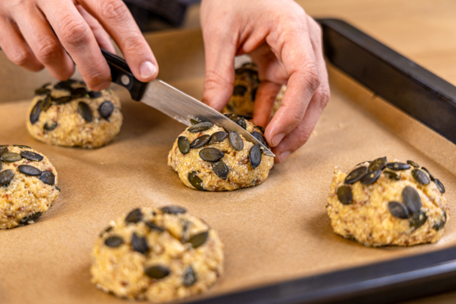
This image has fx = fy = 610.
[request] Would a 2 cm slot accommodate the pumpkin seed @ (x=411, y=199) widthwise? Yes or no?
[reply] yes
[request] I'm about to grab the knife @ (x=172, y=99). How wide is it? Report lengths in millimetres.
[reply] 17 mm
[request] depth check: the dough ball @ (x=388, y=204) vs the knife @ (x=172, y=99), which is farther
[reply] the knife
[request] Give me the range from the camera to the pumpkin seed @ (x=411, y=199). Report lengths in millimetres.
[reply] 335 mm
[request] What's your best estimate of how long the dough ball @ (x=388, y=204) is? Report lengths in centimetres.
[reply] 6.7 cm
